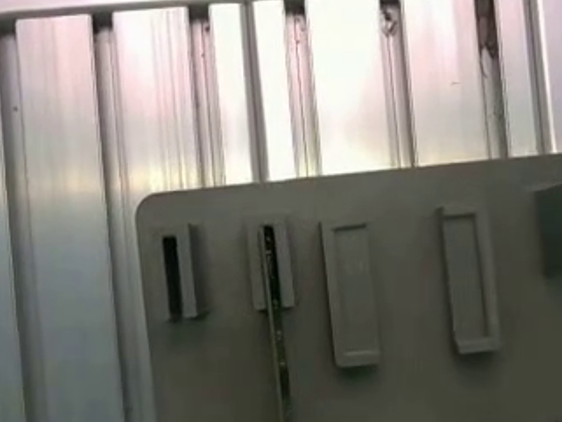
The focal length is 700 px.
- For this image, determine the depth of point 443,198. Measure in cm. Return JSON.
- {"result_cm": 27.8}
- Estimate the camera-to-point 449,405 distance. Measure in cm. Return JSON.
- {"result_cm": 27.0}
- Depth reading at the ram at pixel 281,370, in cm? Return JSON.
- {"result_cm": 27.1}
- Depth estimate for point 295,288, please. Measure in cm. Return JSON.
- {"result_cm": 27.4}
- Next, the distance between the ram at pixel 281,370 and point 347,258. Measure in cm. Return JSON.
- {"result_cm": 5.1}
